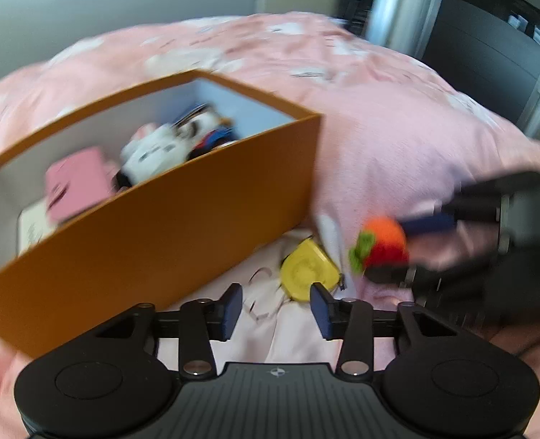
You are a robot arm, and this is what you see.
[request] Between the crocheted orange-and-red fruit seen at x=383, y=237 and pixel x=358, y=335, which is further from where the shot was taken? Return JSON.
[reply] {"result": "crocheted orange-and-red fruit seen at x=383, y=237"}
[request] How far does pixel x=290, y=20 sit from the round yellow tape measure seen at x=308, y=271, in m? Return JSON.
[reply] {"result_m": 1.115}
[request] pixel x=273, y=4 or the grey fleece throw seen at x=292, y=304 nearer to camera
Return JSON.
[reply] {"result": null}
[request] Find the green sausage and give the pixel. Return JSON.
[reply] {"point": null}
[request] What's the camera's distance to pixel x=369, y=238, in m? Return JSON.
[reply] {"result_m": 0.192}
[request] Checking: how far is pixel x=99, y=290 from my camera right now, in m? Return JSON.
[reply] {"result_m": 0.142}
